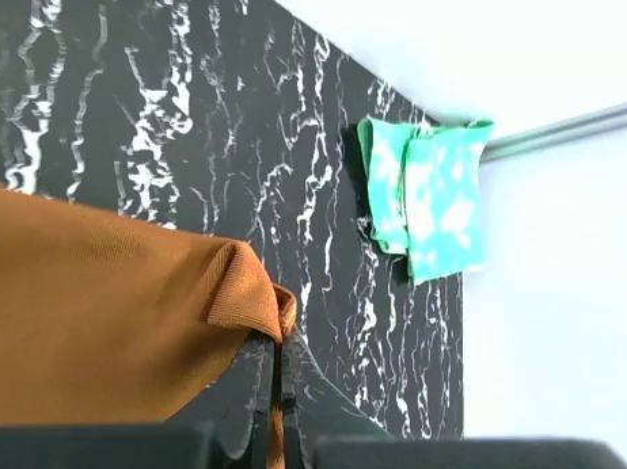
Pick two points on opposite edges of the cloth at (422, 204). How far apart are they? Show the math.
True size ≈ 24.2 cm
Endpoints: (421, 282), (424, 124)
Apparent size = √((424 - 421)² + (282 - 124)²) = 158 px
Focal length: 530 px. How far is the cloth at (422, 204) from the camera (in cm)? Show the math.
Depth = focal length · true size / apparent size = 530 · 24.2 / 158 = 81.2 cm
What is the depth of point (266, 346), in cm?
12.8
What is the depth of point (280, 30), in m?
0.63
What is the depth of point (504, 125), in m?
0.89
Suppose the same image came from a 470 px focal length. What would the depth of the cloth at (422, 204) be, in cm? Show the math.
Depth = focal length · true size / apparent size = 470 · 24.2 / 158 = 72.0 cm
